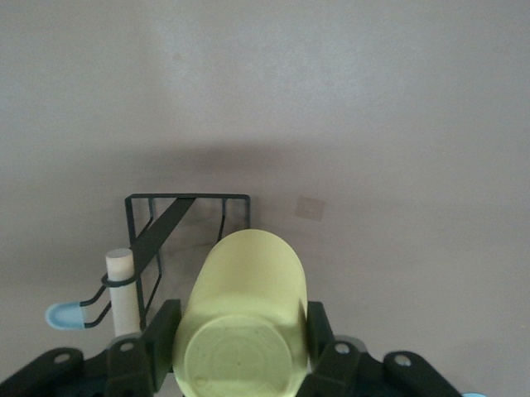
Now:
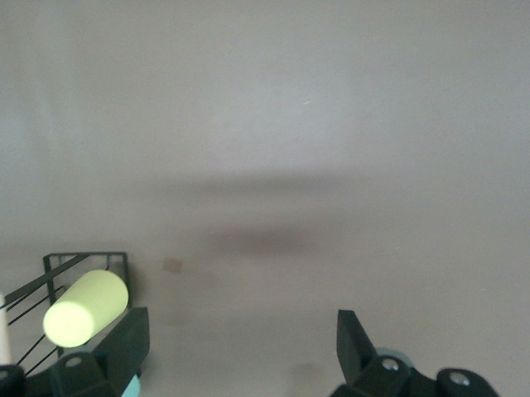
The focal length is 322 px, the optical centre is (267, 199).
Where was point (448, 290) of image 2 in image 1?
out of view
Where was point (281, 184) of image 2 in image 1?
[486, 83]
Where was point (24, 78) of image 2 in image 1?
out of view
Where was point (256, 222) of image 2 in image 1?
[440, 142]
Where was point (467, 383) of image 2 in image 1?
on the gripper
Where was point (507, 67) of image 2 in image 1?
out of view
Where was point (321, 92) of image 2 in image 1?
out of view
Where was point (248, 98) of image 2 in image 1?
out of view
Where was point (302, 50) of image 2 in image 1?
out of view
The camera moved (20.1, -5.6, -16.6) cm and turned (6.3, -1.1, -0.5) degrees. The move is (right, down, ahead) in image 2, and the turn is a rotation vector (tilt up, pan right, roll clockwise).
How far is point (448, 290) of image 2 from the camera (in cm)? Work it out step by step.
In image 1: out of view, so can't triangulate
Depth ~ 50.4 cm
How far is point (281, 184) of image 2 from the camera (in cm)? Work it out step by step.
In image 1: (486, 83)
Lens distortion: small
Without the rotation = (486, 83) rotated by (-6.3, 1.1, 0.5) degrees = (489, 122)
Parallax in x = 489 - 281 = 208 px
Pixels from centre = 489 - 267 = 222 px
Depth = (focal length * move right - pixels from centre * move ahead) / parallax = (322 * 20.1 - 222 * (-16.6)) / 208 = (6472.2 - (-3685.2)) / 208 = 10157.4 / 208 = 48.8 cm
